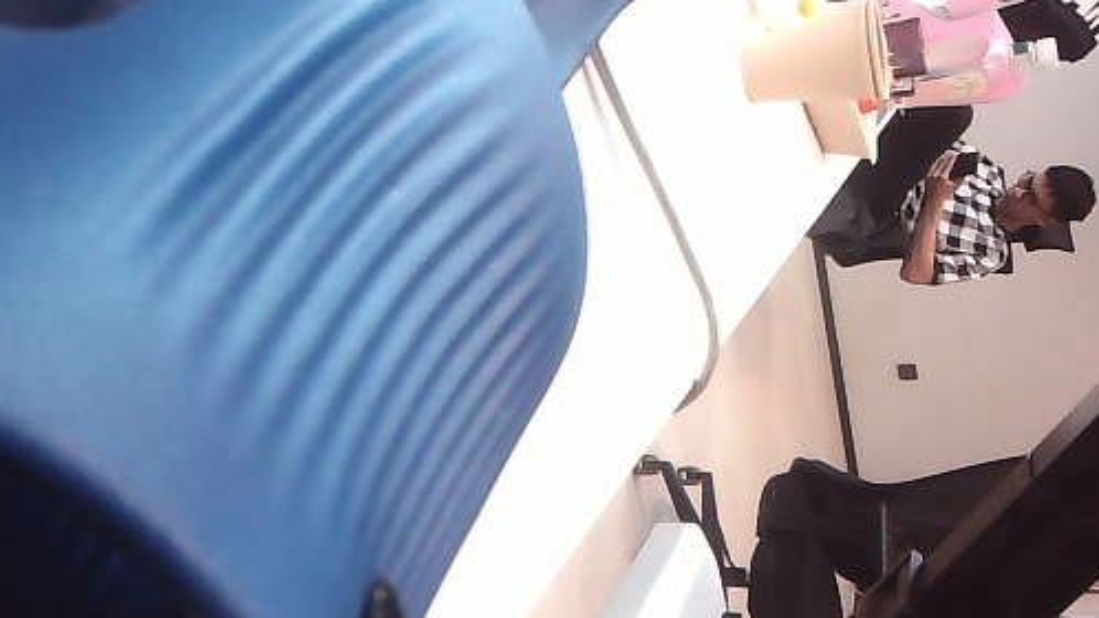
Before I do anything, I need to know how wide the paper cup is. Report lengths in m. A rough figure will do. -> 0.06 meters
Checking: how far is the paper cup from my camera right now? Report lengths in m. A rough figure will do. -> About 0.75 meters.
